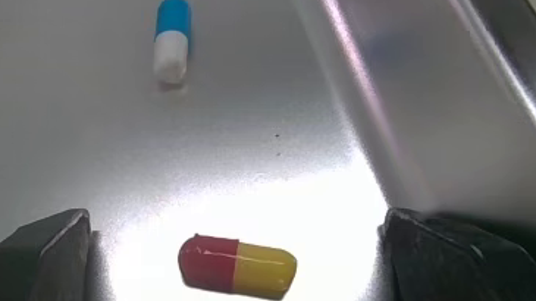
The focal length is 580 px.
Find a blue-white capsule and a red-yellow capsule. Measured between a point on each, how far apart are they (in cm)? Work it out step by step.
Blue-white capsule: at (174, 21), depth ≈ 11.9 cm
Red-yellow capsule: at (215, 263), depth ≈ 10.1 cm
Difference across the image ≈ 4.8 cm
Depth difference = 11.9 - 10.1 = 1.8 cm
Straight-line distance = √(difference across the image² + depth difference²) = √(4.8² + 1.8²) = 5.1 cm
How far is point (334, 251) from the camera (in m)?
0.104
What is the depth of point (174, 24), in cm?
11.9
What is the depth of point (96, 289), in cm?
10.3
